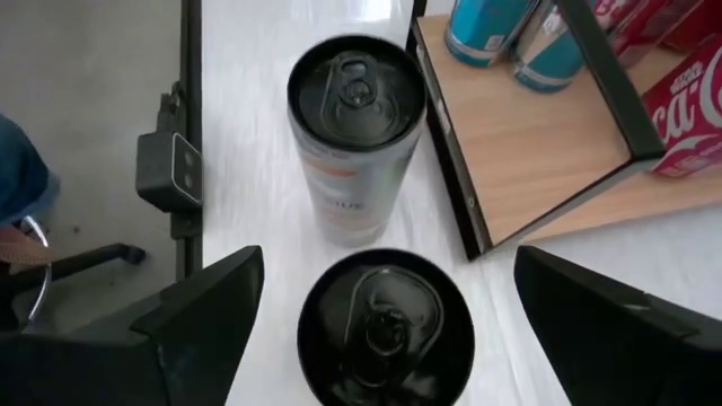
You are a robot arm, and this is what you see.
> Cutting away the image from the bottom up, is the red Coca-Cola can near <683, 100> gone before the blue can near <487, 21>?
Yes.
> If the red Coca-Cola can near <683, 100> is going to bump into the blue can near <487, 21> by moving sideways, it has to move which way in the picture, right or left?
Left.
> Which side of the blue can near <487, 21> is its far side from the gripper, right or left, as the camera sees it?
Right.
> Scrolling through this picture from its lower end, which of the red Coca-Cola can near <683, 100> or the blue can near <487, 21> do you come across first?
The red Coca-Cola can.
